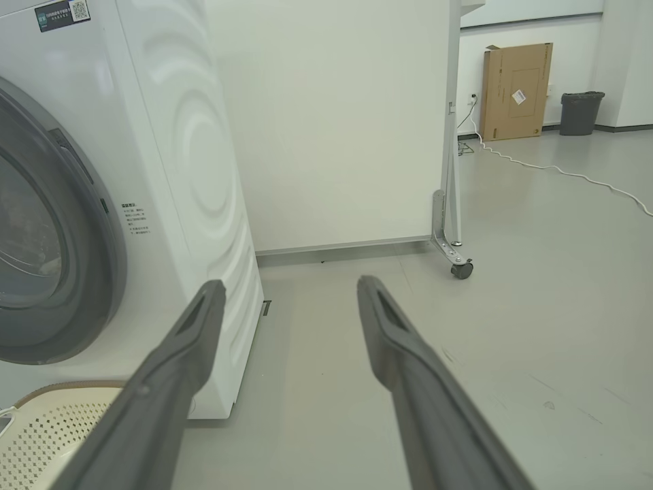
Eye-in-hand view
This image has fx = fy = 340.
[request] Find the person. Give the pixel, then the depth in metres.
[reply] This image doesn't seem to have a person in it.
[request] Can you tell how far the cardboard box is from the camera?
[reply] ~2.793 meters
[request] Say whether the spot at pixel 50,243 is located less than 0.24 meters from the camera that shot this.
[reply] nope
